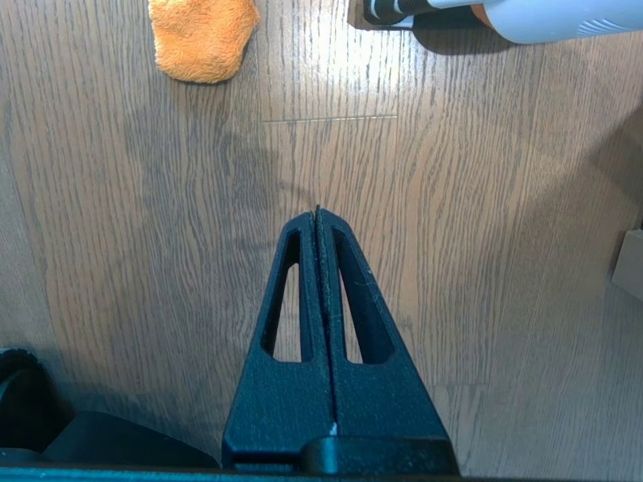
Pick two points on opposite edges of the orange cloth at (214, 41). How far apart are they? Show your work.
Real span ≈ 8.1 cm
Endpoints: (154, 41), (248, 41)
Apparent span = 248 − 154 = 94 px
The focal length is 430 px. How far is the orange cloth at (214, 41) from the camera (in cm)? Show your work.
Depth = focal length × real span / apparent span = 430 × 8.1 / 94 = 37.1 cm
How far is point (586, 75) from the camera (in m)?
0.396
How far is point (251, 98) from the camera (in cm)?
40.2
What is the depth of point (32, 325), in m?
0.488
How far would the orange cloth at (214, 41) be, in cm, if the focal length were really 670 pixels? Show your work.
Depth = focal length × real span / apparent span = 670 × 8.1 / 94 = 57.7 cm
